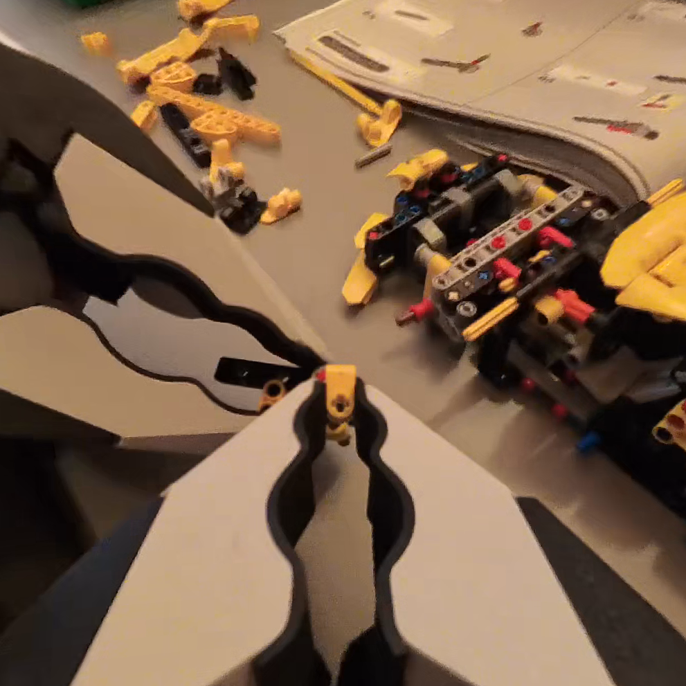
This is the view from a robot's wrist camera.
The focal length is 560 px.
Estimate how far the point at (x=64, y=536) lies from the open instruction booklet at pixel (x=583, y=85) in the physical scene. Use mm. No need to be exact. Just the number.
341

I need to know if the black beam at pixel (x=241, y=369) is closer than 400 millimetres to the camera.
Yes

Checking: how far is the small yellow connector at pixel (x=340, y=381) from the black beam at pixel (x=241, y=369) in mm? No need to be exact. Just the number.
69

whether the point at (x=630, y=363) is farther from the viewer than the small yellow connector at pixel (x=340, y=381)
Yes

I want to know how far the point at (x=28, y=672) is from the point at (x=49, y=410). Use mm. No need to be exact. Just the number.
92

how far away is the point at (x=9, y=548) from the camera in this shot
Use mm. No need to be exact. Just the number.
164

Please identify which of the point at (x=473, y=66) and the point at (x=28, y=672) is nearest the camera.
point at (x=28, y=672)

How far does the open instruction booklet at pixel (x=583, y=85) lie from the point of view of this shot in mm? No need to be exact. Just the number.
338

